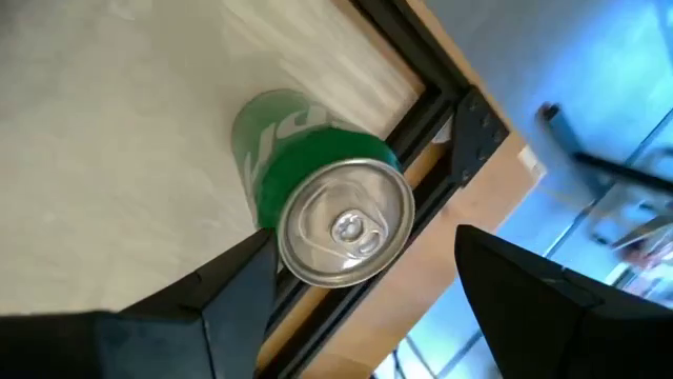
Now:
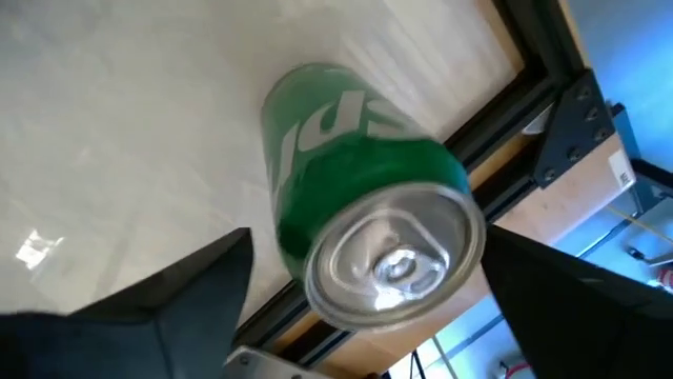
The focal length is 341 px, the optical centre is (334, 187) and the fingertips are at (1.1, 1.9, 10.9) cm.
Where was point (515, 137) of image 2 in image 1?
[429, 146]
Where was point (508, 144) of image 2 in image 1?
[425, 153]
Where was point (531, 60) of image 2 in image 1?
[427, 82]
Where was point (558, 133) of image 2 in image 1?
[463, 138]
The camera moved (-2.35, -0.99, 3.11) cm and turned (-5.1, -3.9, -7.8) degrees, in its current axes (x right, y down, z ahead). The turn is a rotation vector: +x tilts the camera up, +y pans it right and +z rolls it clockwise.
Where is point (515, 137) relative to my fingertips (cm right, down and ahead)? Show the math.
In image 1: (429, 146)
Lens distortion: small
With the camera's turn undone = (429, 146) rotated by (5.1, 3.9, 7.8) degrees = (463, 129)
Parallax in x = 463 - 515 = -52 px
Pixels from centre = 463 - 334 = 129 px
Depth = (focal length * move right - pixels from centre * move ahead) / parallax = (341 * (-2.35) - 129 * 3.11) / (-52) = (-801.35 - 401.19) / (-52) = -1202.54 / (-52) = 23.1 cm
Right of the camera = (x - centre x) * depth / focal length = (515 - 334) * 23.1 / 341 = 12.3 cm
Down from the camera = (y - centre y) * depth / focal length = (137 - 187) * 23.1 / 341 = -3.4 cm
Offset = (right, down, depth) - fingertips = (12.3, -3.4, 23.1) - (1.1, 1.9, 10.9) = (11.2, -5.3, 12.2) cm
Between the fingers? no
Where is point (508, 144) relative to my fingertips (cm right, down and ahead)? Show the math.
In image 1: (425, 153)
Lens distortion: small
With the camera's turn undone = (425, 153) rotated by (5.1, 3.9, 7.8) degrees = (458, 136)
Parallax in x = 458 - 508 = -50 px
Pixels from centre = 458 - 334 = 124 px
Depth = (focal length * move right - pixels from centre * move ahead) / parallax = (341 * (-2.35) - 124 * 3.11) / (-50) = (-801.35 - 385.64) / (-50) = -1186.99 / (-50) = 23.7 cm
Right of the camera = (x - centre x) * depth / focal length = (508 - 334) * 23.7 / 341 = 12.1 cm
Down from the camera = (y - centre y) * depth / focal length = (144 - 187) * 23.7 / 341 = -3.0 cm
Offset = (right, down, depth) - fingertips = (12.1, -3.0, 23.7) - (1.1, 1.9, 10.9) = (11.0, -4.9, 12.8) cm
Between the fingers? no
